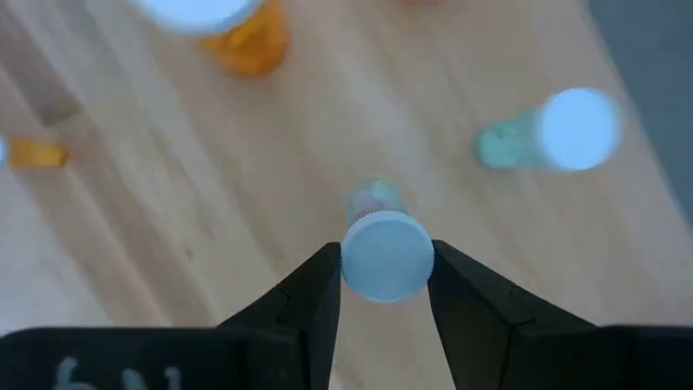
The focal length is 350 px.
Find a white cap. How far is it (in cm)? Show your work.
Pixel: (388, 254)
Opposite edges: (387, 211), (387, 301)
Size in the image = 301 - 211 = 90 px
Physical size ~ 2.6 cm
Depth = focal length * physical size / size in the image = 350 * 2.6 / 90 = 10.1 cm
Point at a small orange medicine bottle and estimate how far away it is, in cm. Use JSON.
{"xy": [210, 23], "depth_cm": 10.4}
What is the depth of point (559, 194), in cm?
17.7
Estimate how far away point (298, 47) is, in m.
0.17
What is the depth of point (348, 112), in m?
0.17
